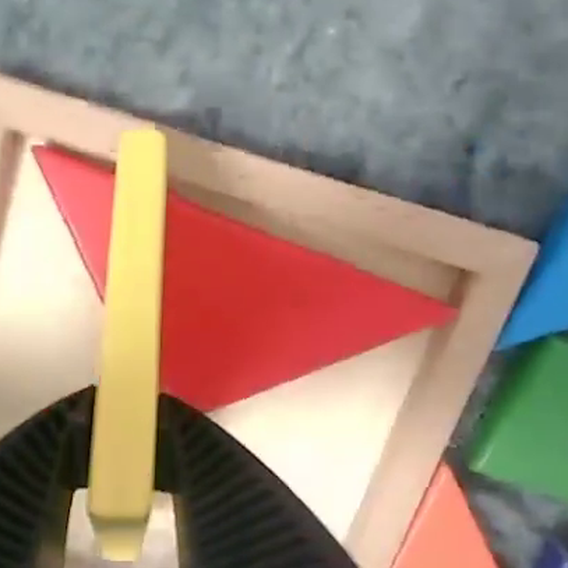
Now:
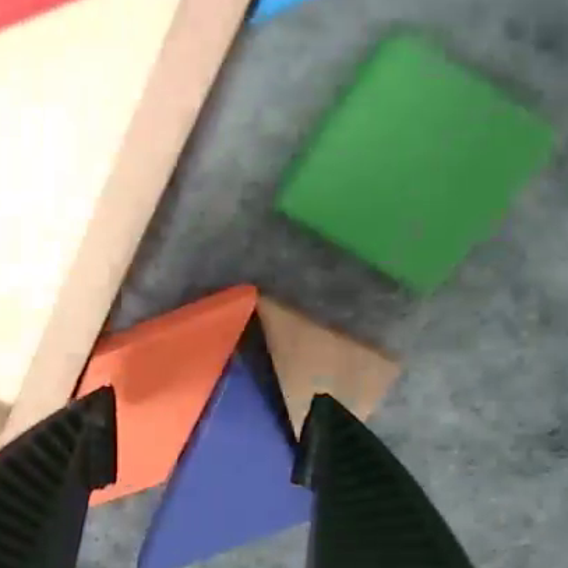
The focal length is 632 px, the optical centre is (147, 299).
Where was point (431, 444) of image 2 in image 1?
out of view
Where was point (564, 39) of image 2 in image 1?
out of view
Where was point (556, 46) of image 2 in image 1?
out of view
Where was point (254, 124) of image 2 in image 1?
out of view
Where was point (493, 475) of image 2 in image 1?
out of view
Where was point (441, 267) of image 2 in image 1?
out of view
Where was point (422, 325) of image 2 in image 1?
out of view
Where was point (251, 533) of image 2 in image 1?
out of view
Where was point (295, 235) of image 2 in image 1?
out of view
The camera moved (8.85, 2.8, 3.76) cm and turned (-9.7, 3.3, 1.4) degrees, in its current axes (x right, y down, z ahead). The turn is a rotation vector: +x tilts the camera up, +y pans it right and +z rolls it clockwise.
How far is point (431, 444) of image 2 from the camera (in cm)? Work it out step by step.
Same point in image 1: out of view, so can't triangulate
Estimated depth ~ 14.4 cm
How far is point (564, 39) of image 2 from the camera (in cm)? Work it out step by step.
Same point in image 1: out of view, so can't triangulate
Estimated depth ~ 10.8 cm
